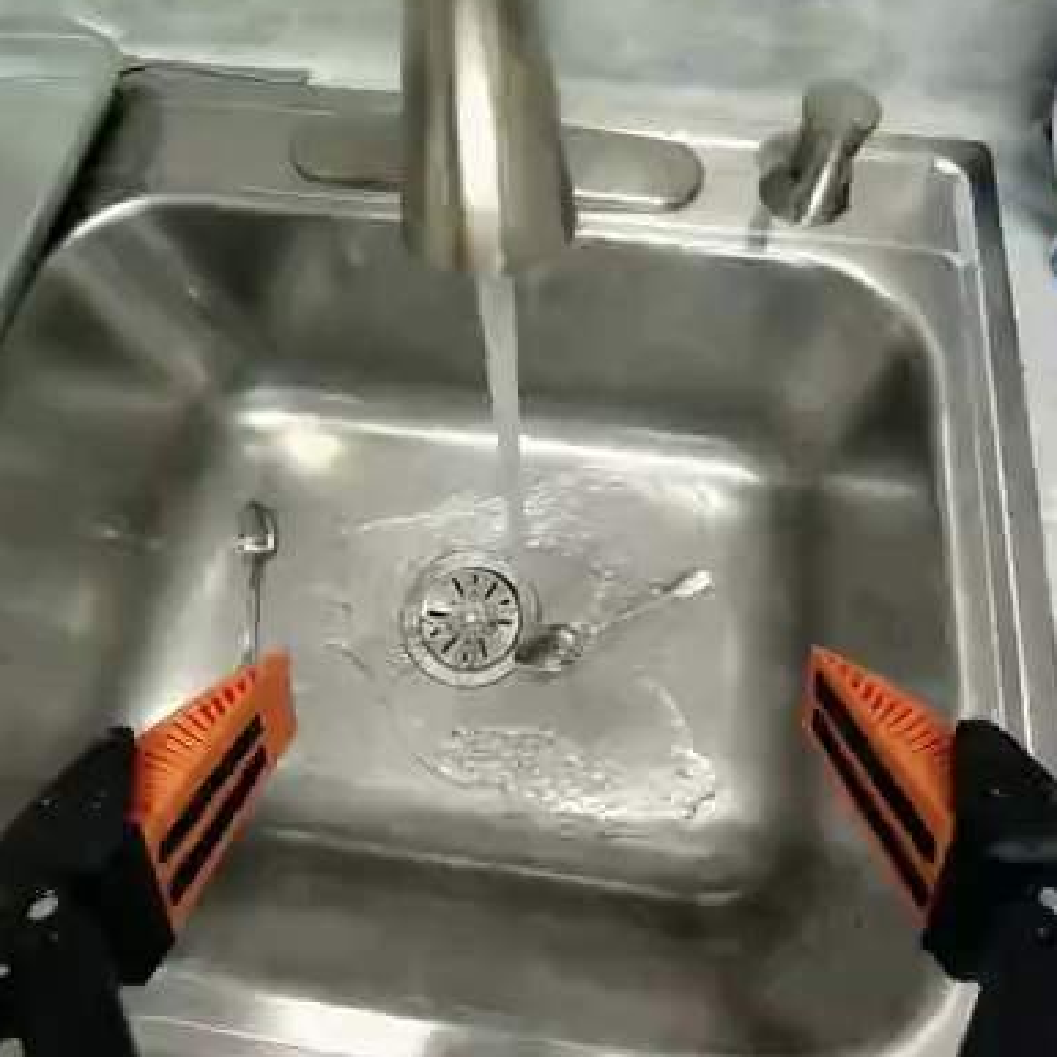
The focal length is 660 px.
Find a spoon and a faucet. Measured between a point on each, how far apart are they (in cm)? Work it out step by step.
Spoon: at (557, 647), depth ≈ 52.7 cm
Faucet: at (491, 209), depth ≈ 17.7 cm
Difference in the image plane ≈ 18.9 cm
Depth difference = 52.7 - 17.7 = 35.0 cm
Straight-line distance = √(difference in the image plane² + depth difference²) = √(18.9² + 35.0²) = 39.8 cm
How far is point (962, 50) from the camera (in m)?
0.39
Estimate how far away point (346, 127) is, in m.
0.43
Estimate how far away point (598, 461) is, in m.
0.56
